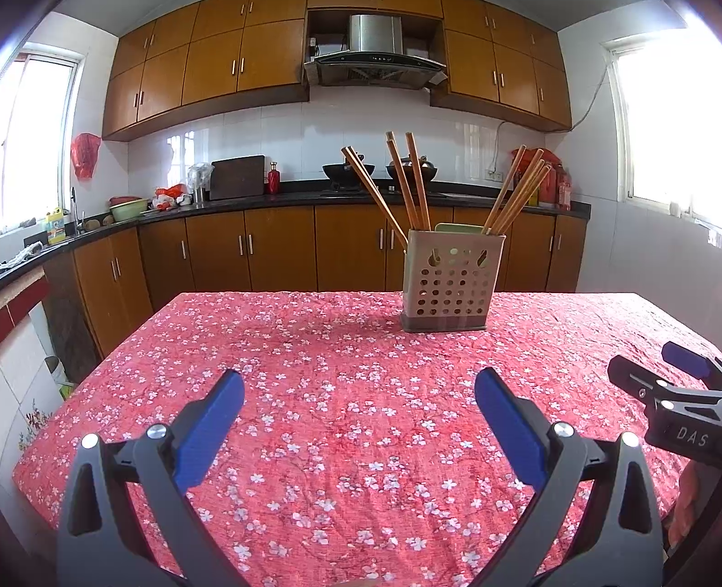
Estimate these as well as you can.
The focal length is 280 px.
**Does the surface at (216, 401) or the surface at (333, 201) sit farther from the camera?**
The surface at (333, 201)

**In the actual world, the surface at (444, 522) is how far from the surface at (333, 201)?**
1.41 meters

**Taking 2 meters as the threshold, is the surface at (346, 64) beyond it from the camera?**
Nope

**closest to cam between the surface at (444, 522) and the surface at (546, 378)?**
The surface at (444, 522)

